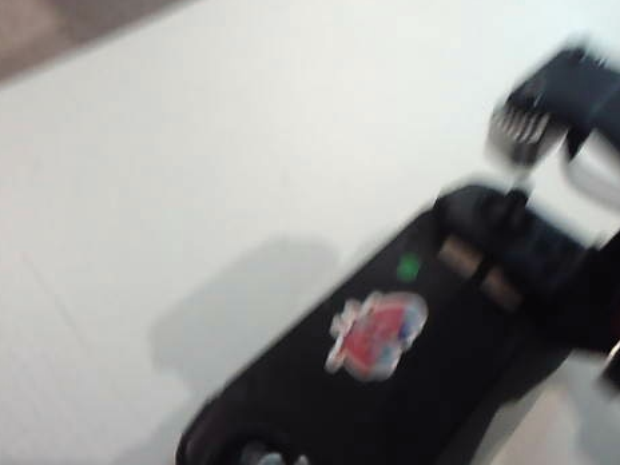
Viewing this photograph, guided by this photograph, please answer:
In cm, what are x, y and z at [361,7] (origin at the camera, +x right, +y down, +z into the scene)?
(3.6, -15.5, 41.9)

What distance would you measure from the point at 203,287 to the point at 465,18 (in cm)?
28.9

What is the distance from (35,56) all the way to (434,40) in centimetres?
110.7

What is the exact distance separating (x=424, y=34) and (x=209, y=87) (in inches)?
6.42

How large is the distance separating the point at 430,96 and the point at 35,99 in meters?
0.229

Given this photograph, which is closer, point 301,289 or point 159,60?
point 301,289

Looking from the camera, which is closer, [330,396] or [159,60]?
[330,396]

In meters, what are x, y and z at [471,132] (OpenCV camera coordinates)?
(0.102, -0.063, 0.382)

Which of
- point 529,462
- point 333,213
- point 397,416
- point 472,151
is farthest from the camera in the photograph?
point 472,151

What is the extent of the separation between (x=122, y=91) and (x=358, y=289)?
0.170 metres

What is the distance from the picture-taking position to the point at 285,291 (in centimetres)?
29.5

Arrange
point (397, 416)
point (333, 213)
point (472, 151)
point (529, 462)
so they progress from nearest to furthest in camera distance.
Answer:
point (397, 416)
point (529, 462)
point (333, 213)
point (472, 151)

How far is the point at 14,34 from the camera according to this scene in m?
1.304

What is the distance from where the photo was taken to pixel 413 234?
0.971 feet

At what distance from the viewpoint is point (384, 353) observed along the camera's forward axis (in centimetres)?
25.7

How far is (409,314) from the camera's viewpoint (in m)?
0.270

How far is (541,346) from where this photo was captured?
28.0 centimetres

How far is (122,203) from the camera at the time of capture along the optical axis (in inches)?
11.79

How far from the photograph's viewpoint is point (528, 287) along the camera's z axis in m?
0.275

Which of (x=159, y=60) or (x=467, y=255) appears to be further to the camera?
(x=159, y=60)

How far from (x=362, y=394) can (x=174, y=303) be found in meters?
0.096

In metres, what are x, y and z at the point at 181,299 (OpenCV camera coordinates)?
(-0.059, 0.031, 0.281)

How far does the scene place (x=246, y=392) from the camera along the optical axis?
0.238 m
